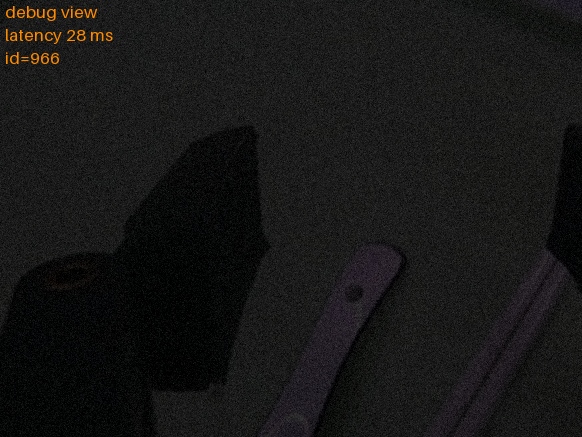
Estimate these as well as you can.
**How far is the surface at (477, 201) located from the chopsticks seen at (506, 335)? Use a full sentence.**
The distance separating the surface at (477, 201) and the chopsticks seen at (506, 335) is roughly 0.043m.

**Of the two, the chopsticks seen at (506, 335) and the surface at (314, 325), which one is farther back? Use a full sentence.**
From the camera's viewpoint, the farther of the chopsticks seen at (506, 335) and the surface at (314, 325) is the surface at (314, 325).

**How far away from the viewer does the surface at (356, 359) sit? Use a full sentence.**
From where the picture was taken, the surface at (356, 359) is about 0.174m away.

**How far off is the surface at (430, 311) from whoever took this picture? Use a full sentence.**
The estimated depth of the surface at (430, 311) from the camera is 0.168m.

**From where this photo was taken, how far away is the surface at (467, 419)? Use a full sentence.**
Judging by eye, the surface at (467, 419) is 0.152m from the camera.

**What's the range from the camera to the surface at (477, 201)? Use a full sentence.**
Along the camera's viewing axis, the surface at (477, 201) is 0.173m out.

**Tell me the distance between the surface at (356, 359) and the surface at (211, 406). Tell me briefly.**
Straight-line distance, the surface at (356, 359) to the surface at (211, 406): 0.051m.

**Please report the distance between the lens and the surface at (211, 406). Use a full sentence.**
The camera sees the surface at (211, 406) at a depth of 0.192m.

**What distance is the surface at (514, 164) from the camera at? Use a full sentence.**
The distance from the camera to the surface at (514, 164) is 0.172m.

